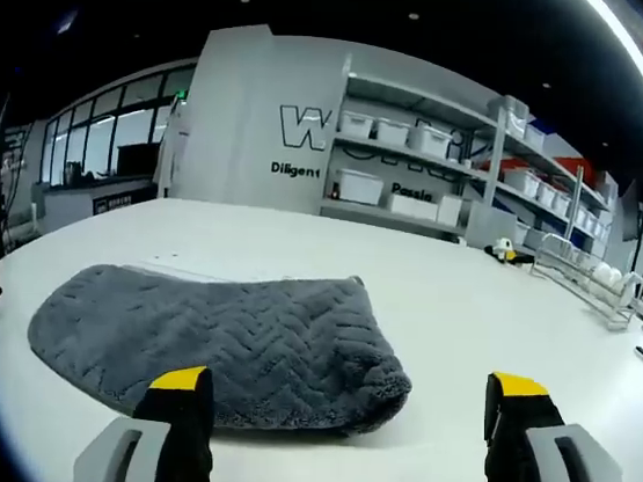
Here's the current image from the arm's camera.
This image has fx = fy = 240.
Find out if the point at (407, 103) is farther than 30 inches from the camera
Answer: yes
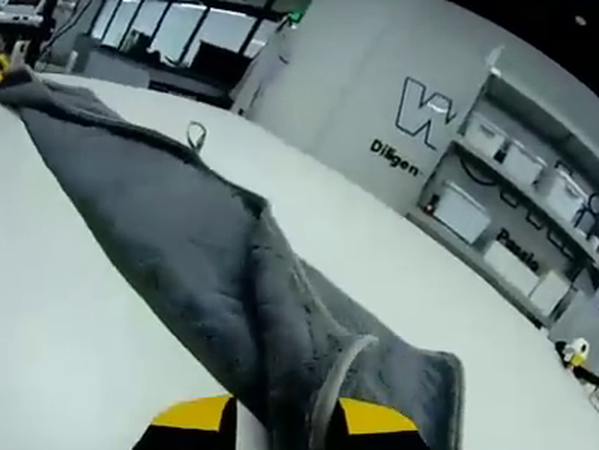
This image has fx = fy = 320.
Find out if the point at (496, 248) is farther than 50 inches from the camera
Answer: yes
